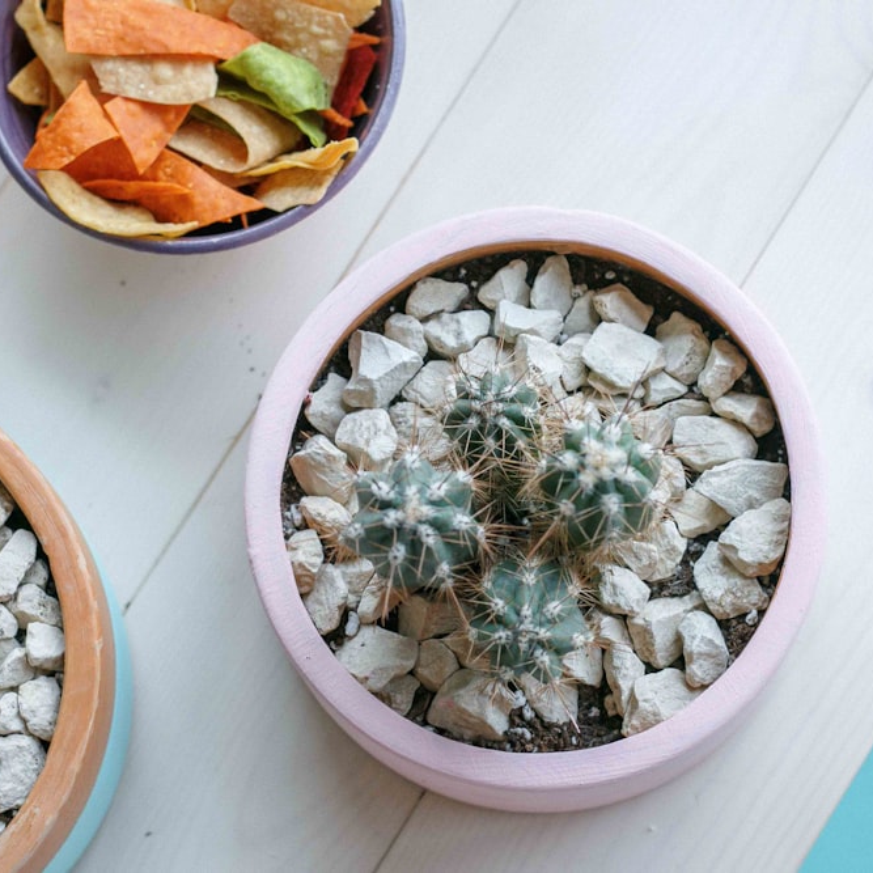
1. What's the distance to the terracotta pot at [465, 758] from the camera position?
Roughly 0.628m.
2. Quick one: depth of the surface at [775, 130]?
Roughly 0.746m.
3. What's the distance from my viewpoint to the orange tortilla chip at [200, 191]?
Roughly 0.693m.
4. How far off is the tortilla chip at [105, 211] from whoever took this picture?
Roughly 0.694m.
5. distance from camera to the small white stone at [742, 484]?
Roughly 0.654m.
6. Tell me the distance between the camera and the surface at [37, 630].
Roughly 0.655m.
